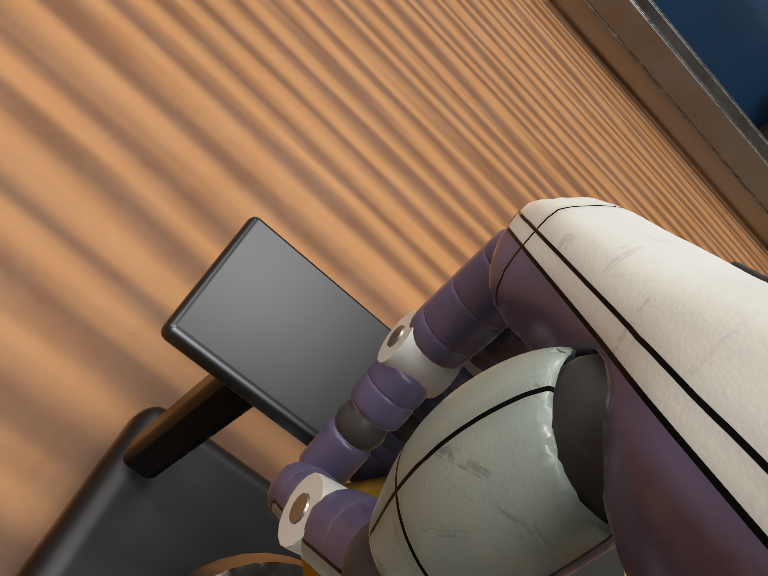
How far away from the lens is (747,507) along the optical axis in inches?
2.16

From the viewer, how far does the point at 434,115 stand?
658mm

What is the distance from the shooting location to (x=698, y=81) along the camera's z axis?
1227 millimetres

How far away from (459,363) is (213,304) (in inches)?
3.02

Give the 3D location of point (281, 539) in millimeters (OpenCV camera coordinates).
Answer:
(-22, 54, 135)

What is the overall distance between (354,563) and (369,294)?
343mm

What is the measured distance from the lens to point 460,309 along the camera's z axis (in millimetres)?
139

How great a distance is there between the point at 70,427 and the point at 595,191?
30.13 inches

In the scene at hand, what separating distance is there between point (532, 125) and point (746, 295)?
81.1 centimetres

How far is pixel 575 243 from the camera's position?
103 millimetres

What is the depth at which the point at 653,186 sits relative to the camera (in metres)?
1.09

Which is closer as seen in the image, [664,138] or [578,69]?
[578,69]

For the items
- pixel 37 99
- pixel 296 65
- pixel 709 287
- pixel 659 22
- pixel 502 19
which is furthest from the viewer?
pixel 659 22

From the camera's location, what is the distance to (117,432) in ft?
0.93

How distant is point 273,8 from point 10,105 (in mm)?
286

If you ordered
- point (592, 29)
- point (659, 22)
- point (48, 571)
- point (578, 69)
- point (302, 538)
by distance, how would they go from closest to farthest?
point (302, 538) → point (48, 571) → point (578, 69) → point (592, 29) → point (659, 22)

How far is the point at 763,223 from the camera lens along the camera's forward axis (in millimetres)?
1417

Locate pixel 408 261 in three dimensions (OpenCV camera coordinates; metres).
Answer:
(0.019, -0.021, 0.496)

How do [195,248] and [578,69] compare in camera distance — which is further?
[578,69]

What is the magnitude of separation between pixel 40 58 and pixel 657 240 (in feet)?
1.23

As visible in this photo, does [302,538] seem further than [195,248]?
No

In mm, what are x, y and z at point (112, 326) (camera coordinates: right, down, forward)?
(-133, 19, 306)

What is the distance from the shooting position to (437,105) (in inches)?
26.57
